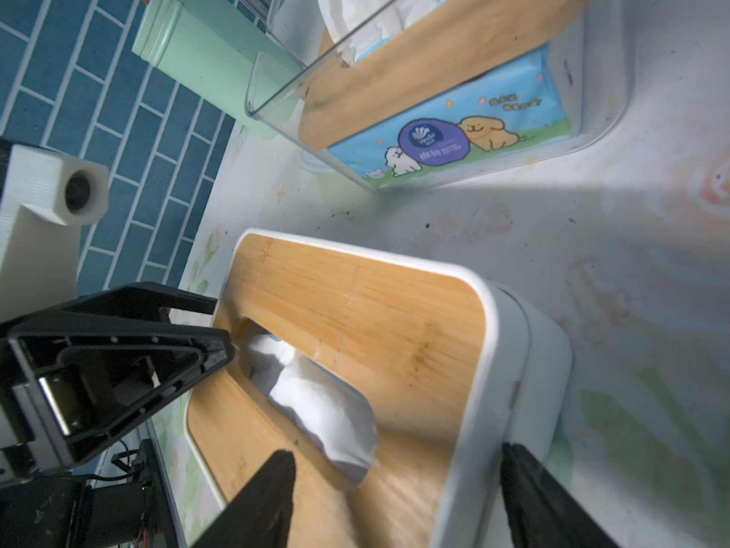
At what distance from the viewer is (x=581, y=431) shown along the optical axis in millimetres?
125

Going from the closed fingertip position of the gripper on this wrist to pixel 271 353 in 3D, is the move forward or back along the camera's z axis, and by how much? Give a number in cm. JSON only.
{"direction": "forward", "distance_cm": 7.9}

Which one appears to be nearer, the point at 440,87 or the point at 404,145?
the point at 440,87

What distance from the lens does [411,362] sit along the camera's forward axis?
0.096 m

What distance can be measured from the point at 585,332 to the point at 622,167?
76 mm

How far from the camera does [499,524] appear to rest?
0.303 feet

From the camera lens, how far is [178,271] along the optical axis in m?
0.656

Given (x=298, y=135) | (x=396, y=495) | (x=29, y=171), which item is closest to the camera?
(x=396, y=495)

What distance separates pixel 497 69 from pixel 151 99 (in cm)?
65.8

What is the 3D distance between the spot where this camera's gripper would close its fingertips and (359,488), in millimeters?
16

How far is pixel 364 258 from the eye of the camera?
4.99 inches

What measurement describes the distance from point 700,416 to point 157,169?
74.9 cm

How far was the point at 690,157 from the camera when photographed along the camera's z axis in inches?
4.81

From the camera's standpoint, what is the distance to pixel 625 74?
0.485ft

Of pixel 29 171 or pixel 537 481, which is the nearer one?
pixel 537 481

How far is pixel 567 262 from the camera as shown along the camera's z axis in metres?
0.146

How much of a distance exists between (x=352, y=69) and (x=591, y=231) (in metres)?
0.138

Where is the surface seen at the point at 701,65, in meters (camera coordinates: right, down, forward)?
(0.149, -0.087, 0.127)

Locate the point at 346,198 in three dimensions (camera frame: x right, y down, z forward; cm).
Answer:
(-1.6, -6.6, 29.7)

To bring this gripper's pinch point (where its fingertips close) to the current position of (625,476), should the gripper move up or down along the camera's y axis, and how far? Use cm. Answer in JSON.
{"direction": "down", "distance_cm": 2.1}

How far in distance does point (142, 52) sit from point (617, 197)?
0.450m

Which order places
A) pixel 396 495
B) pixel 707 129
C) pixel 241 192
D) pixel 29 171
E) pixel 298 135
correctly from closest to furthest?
pixel 396 495, pixel 707 129, pixel 29 171, pixel 298 135, pixel 241 192

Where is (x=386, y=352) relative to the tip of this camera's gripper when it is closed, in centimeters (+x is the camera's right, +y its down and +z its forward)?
(-0.1, -2.8, 1.2)

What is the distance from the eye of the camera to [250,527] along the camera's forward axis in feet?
0.222

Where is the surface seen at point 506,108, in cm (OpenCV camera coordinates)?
(6.7, -7.2, 14.1)

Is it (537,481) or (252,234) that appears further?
(252,234)

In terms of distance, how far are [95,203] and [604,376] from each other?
10.04 inches
